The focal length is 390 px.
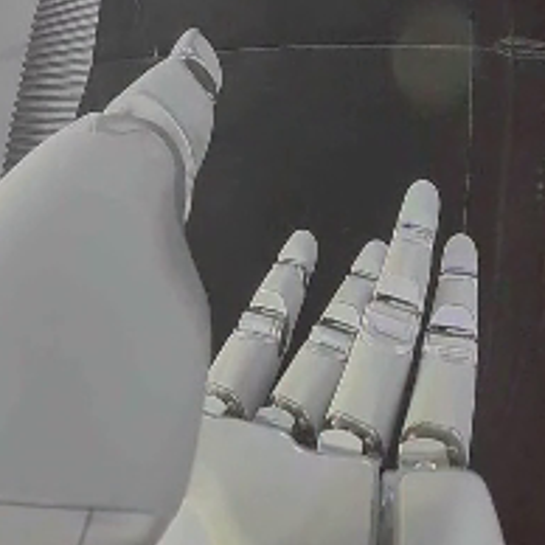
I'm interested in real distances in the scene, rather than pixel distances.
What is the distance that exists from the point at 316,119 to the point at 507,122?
1.097 feet

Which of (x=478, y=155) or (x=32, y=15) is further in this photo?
(x=32, y=15)

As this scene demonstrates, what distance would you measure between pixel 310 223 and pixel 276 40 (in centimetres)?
30.4

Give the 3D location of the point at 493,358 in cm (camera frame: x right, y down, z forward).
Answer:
(34.7, 11.4, 56.2)

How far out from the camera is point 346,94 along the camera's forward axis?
2.165ft

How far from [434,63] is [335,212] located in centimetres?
27.0

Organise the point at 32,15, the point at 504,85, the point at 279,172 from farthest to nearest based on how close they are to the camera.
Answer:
the point at 32,15, the point at 279,172, the point at 504,85

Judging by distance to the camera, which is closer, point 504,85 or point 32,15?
point 504,85

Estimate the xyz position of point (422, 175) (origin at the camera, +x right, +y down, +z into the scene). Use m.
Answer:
(0.253, -0.119, 0.613)

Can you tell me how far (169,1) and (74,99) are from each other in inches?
15.47

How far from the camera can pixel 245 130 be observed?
0.737 metres

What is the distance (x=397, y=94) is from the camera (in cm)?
62.6

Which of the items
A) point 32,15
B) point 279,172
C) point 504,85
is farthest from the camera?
point 32,15

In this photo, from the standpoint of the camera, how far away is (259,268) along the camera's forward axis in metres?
0.719

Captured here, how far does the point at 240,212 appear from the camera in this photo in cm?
73.6

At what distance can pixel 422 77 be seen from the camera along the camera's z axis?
609mm

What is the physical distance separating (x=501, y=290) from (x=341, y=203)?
0.289 meters

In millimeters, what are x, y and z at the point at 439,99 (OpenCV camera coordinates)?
(291, -218, 598)

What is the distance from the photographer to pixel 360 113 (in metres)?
0.651

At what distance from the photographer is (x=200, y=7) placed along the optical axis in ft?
2.563

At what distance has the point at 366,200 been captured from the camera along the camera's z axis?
0.648m

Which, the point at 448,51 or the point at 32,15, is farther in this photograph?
the point at 32,15

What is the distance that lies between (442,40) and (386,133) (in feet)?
0.552
